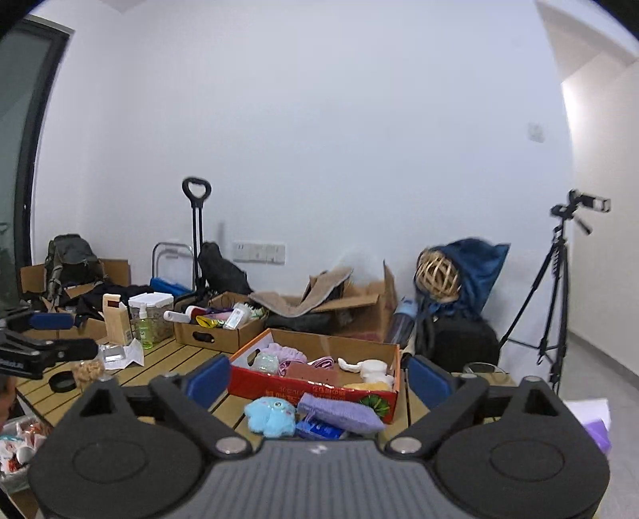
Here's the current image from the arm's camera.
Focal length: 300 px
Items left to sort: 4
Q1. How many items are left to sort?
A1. There are 4 items left to sort.

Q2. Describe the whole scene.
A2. A slatted wooden surface in a white-walled room holds open boxes, a pump bottle, cloths and other household items. Bags and a telescoping handle stand toward the back, and a black tripod is on the right. Dark gripper parts with blue pads fill the foreground.

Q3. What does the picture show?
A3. A wooden slatted surface cluttered with open cardboard boxes and assorted items, seen from behind a dark gripper.

Q4. What's farther from the viewpoint: the tan carton seen at column 116, row 319 or the spot at pixel column 260, row 41?
A4. the spot at pixel column 260, row 41

